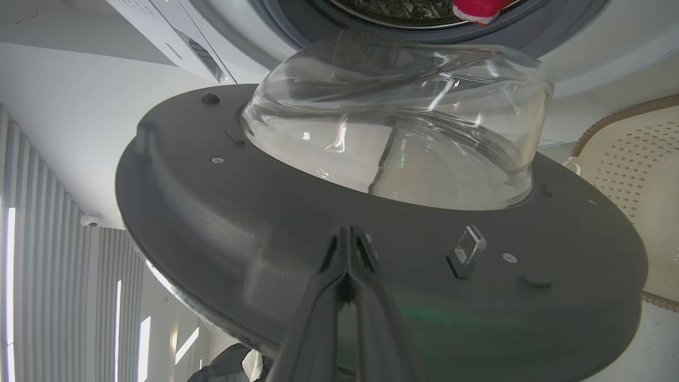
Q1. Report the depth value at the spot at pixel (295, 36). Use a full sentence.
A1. From where the picture was taken, the spot at pixel (295, 36) is about 12.3 inches away.

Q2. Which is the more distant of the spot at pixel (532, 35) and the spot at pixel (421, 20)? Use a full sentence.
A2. Comparing the spot at pixel (532, 35) with the spot at pixel (421, 20), the object at greater depth is the spot at pixel (421, 20).

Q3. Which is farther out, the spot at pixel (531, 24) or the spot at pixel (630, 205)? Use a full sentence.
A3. Between the spot at pixel (531, 24) and the spot at pixel (630, 205), the greater distance from the camera belongs to the spot at pixel (630, 205).

